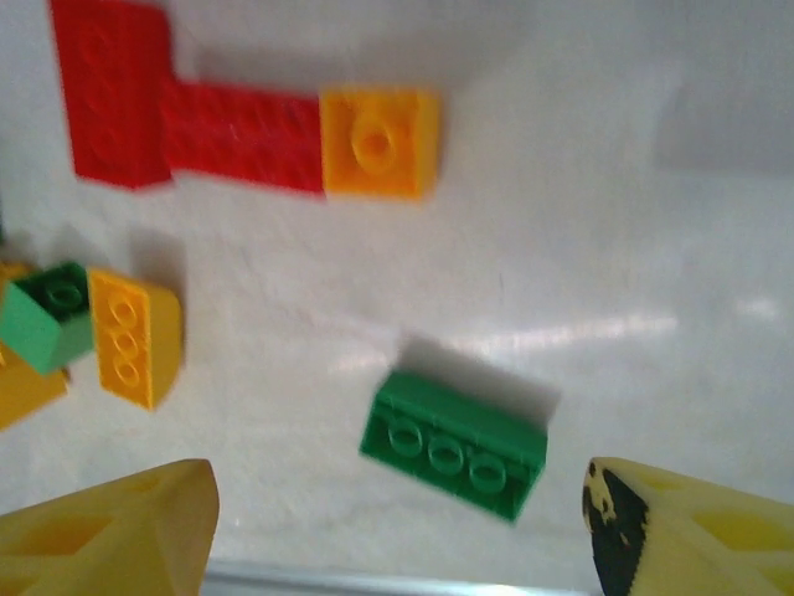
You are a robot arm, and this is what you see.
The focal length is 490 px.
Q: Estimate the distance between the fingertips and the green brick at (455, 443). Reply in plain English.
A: The distance separating the green brick at (455, 443) from the fingertips is 8.8 centimeters.
